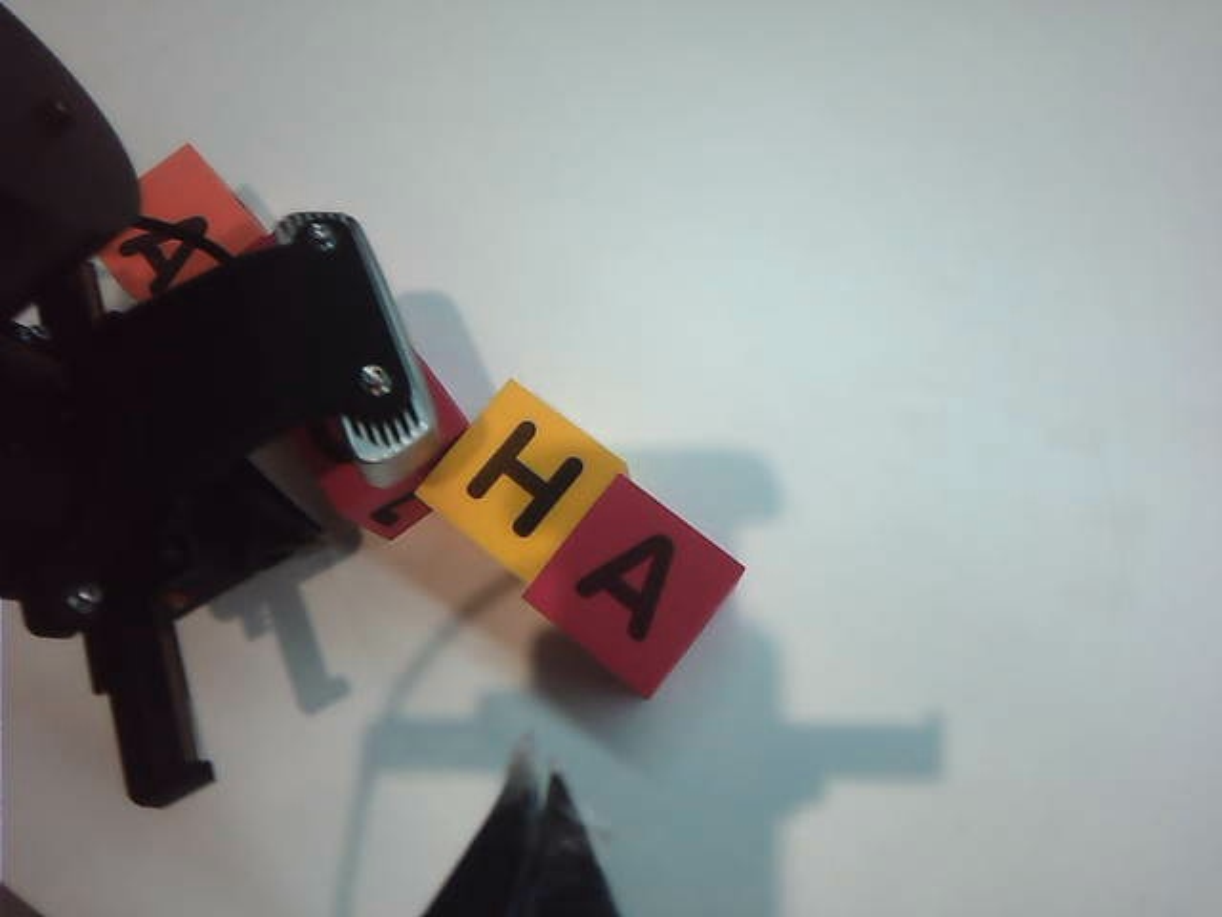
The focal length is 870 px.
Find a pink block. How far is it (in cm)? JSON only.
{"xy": [634, 583], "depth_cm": 27.0}
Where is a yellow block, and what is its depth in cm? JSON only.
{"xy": [520, 505], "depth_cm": 27.8}
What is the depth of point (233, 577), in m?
0.24
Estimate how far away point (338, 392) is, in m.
0.21
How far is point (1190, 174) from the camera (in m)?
0.35
